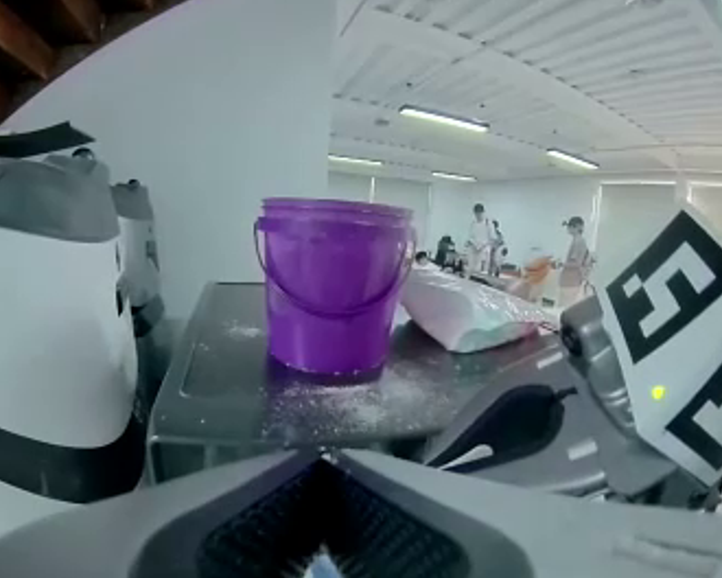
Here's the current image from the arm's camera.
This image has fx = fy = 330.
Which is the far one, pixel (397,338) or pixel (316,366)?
Looks like pixel (397,338).
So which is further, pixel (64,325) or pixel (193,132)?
My answer is pixel (193,132).
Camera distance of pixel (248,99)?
Around 135 cm.
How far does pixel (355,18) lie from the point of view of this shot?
182 cm from the camera.
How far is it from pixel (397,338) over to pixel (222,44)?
Somewhere around 157 cm.
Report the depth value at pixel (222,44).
Somewhere near 122 cm.
